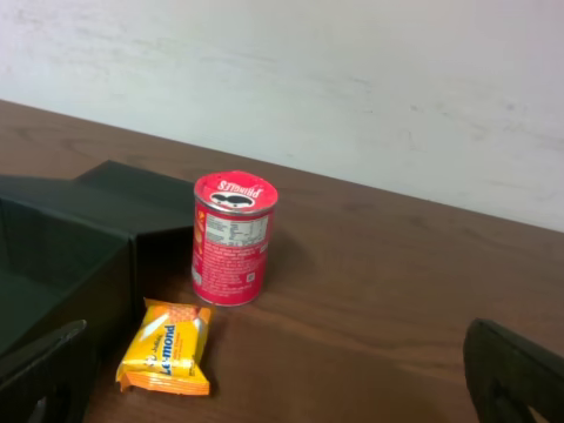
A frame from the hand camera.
Is the red chip can seen at (x=236, y=197)'s width bigger than 0.1 m? True or false?
Answer: false
What size is the red chip can seen at (x=236, y=197) along its longest edge, in meters?
Answer: 0.12 m end to end.
Which object has the greater depth, the red chip can seen at (x=236, y=197) or the yellow snack packet seen at (x=158, y=368)?
Answer: The red chip can, by depth.
